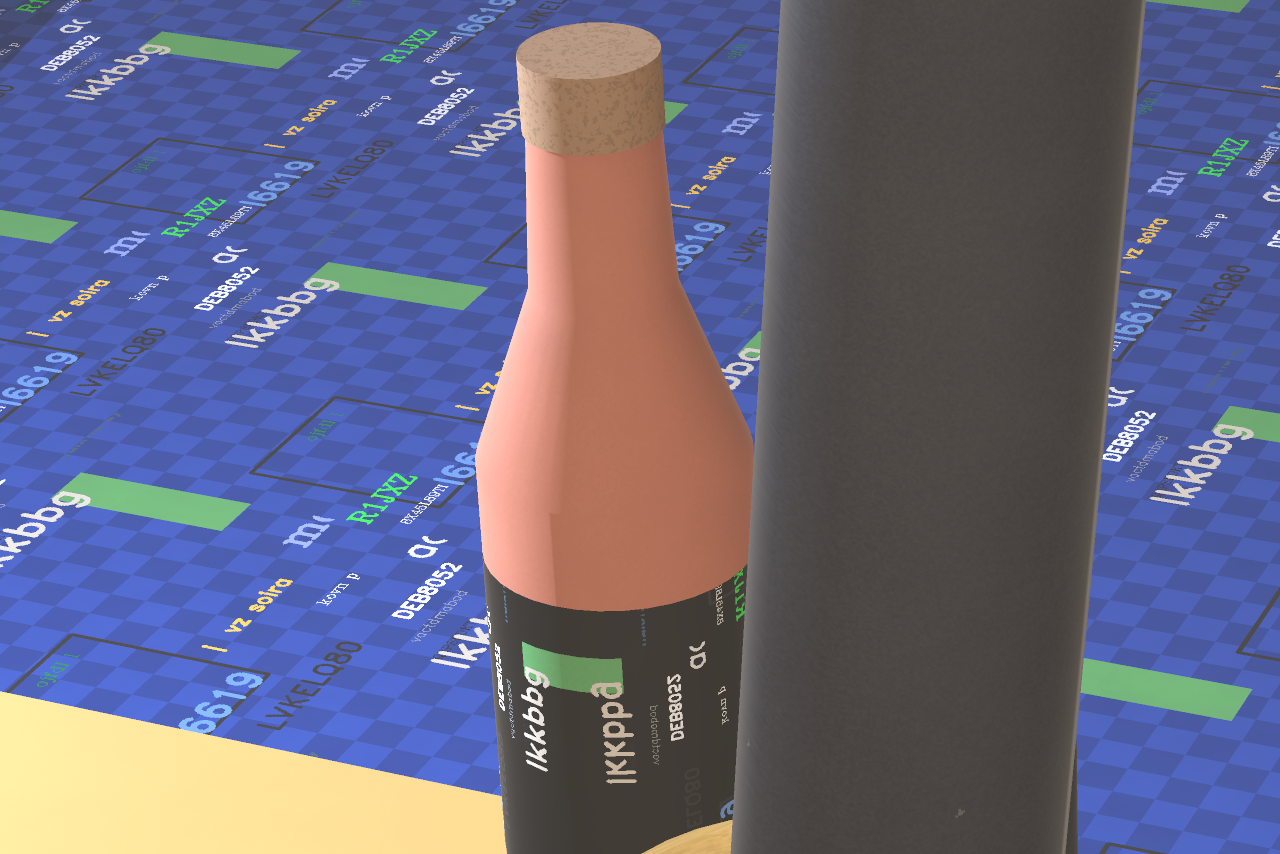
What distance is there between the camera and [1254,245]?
9.795 feet

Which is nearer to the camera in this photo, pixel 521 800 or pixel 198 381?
pixel 521 800

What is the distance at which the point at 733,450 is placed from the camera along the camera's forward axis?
97.2cm

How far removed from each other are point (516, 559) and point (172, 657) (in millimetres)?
1631

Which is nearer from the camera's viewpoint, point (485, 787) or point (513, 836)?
point (513, 836)

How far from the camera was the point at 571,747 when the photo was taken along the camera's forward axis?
0.99m

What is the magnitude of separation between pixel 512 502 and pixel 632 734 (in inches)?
2.30

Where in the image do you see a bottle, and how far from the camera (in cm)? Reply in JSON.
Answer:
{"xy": [610, 482], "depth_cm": 95.8}

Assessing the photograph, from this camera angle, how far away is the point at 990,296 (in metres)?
0.58

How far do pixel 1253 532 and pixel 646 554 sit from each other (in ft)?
5.64

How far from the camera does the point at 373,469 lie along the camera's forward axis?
9.100 ft

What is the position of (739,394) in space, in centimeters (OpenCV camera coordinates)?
(6.2, -2.0, 283.6)

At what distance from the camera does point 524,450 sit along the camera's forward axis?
964mm

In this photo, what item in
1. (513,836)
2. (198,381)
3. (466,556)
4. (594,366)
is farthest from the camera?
(198,381)

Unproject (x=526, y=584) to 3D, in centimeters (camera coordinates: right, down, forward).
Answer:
(-2.4, 3.4, 97.5)

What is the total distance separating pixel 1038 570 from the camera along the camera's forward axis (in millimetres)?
599

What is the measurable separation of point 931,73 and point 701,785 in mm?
447

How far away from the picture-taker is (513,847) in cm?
101.8
